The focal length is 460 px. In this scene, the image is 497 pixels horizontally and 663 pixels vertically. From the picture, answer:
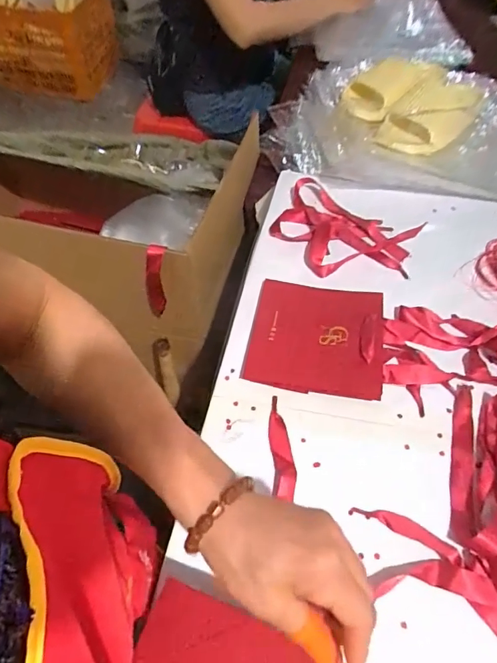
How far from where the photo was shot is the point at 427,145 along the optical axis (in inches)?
30.64

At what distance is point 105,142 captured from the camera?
1.26 meters

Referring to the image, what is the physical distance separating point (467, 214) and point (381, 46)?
23.65 inches

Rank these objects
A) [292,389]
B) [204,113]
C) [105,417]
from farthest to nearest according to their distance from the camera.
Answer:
[204,113]
[292,389]
[105,417]

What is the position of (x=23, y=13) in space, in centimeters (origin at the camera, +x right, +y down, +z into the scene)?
(-112.1, -158.0, 227.1)

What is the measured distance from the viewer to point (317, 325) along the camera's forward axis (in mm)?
509

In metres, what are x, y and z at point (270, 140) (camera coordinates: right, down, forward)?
(0.040, -0.357, 0.851)

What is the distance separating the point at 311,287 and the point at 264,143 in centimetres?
42.7

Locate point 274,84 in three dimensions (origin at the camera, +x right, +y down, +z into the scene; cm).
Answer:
(7.3, -70.2, 129.9)

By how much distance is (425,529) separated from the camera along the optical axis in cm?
39.8

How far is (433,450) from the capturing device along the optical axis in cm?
44.2

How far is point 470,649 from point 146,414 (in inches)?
12.17

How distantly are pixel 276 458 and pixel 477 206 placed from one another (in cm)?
46.9

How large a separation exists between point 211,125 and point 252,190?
2.334ft

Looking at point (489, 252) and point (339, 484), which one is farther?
point (489, 252)

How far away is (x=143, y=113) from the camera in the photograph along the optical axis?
1.43m

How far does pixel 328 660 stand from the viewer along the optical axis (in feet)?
0.85

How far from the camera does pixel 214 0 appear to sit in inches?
36.99

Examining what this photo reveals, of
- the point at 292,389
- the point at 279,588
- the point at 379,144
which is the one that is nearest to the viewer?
the point at 279,588

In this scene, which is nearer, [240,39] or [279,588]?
[279,588]

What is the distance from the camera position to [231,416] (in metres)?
0.46

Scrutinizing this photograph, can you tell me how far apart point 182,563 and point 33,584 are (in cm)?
26.2

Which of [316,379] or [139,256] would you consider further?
[139,256]
